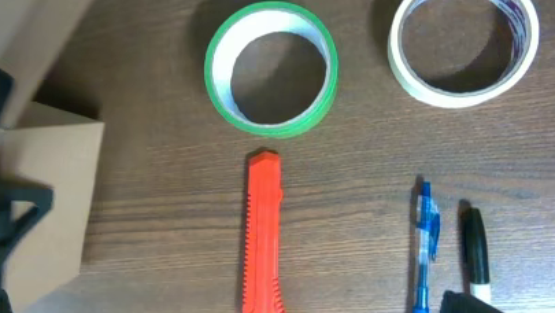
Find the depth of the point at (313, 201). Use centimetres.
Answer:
The camera is 34.3 cm from the point at (313, 201).
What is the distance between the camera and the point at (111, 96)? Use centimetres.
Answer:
The camera is 36.5 cm from the point at (111, 96).
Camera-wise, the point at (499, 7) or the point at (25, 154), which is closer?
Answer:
That would be the point at (25, 154).
